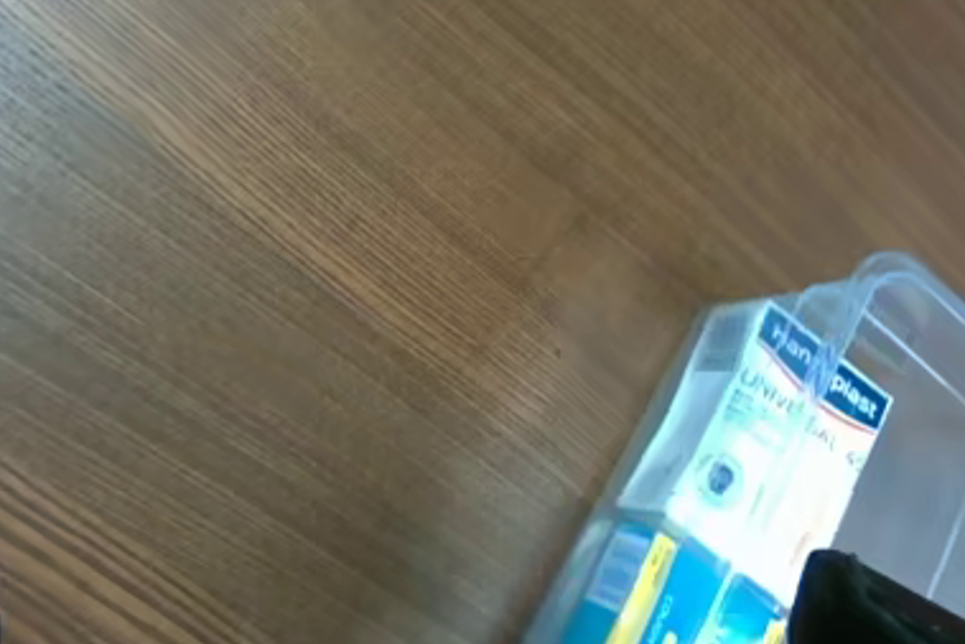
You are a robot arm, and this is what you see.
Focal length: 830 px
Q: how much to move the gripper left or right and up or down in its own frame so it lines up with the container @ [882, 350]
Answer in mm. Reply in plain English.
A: It's 252 mm right and 140 mm down in the gripper's frame.
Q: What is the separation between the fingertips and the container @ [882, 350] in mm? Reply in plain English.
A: Looks like 418 mm.
